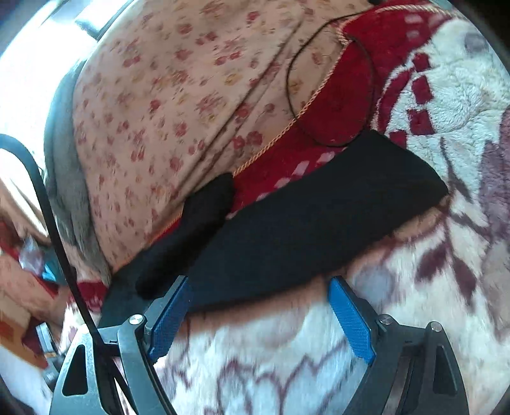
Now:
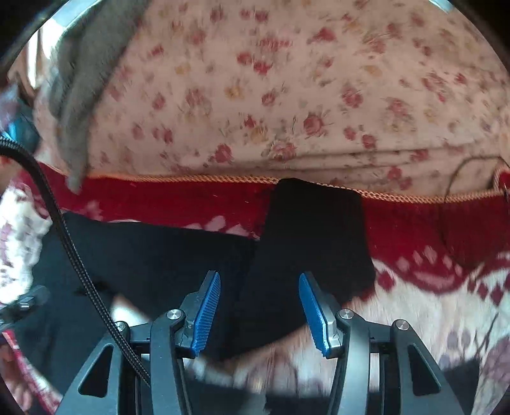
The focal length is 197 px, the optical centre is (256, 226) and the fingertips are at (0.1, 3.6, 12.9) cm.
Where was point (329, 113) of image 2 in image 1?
[176, 149]
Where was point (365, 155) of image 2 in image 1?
[207, 153]
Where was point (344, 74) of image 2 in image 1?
[170, 118]
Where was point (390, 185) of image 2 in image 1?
[247, 151]
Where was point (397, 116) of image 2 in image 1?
[209, 109]
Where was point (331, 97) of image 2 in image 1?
[171, 141]
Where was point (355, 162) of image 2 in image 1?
[206, 162]
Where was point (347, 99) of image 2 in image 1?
[178, 133]
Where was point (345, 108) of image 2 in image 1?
[180, 139]
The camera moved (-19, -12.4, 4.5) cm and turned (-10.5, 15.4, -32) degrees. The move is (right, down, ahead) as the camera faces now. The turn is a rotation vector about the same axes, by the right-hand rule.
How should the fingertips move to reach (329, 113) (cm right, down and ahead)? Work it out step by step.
Same point in image 1: (176, 149)
Lens distortion: too large to triangulate
Estimated depth ≈ 19.1 cm
Right of the camera ≈ 8.5 cm
Down from the camera ≈ -13.2 cm
Offset = (right, down, depth) - fingertips = (8.5, -13.2, 19.1) - (0.1, 3.6, 12.9) = (8.4, -16.8, 6.2) cm
Would closing now pinch that exact spot? no
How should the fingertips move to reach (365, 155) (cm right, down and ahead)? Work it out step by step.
Same point in image 1: (207, 153)
Lens distortion: too large to triangulate
Estimated depth ≈ 20.1 cm
Right of the camera ≈ 13.1 cm
Down from the camera ≈ -8.6 cm
Offset = (right, down, depth) - fingertips = (13.1, -8.6, 20.1) - (0.1, 3.6, 12.9) = (13.0, -12.2, 7.2) cm
Would closing now pinch that exact spot? no
